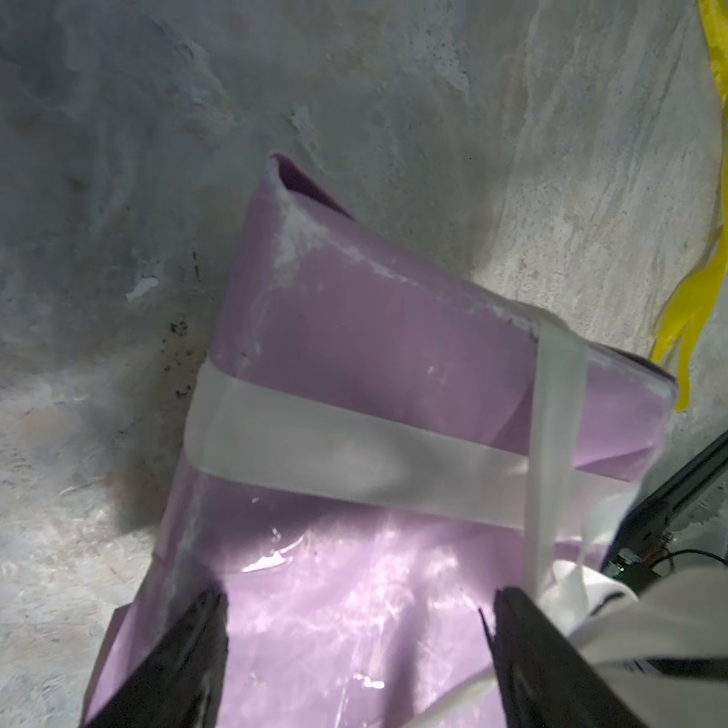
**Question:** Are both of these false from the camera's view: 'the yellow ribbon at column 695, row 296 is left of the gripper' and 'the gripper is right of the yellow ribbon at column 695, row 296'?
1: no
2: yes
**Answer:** 2

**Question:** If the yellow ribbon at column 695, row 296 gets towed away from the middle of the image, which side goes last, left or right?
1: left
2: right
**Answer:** 1

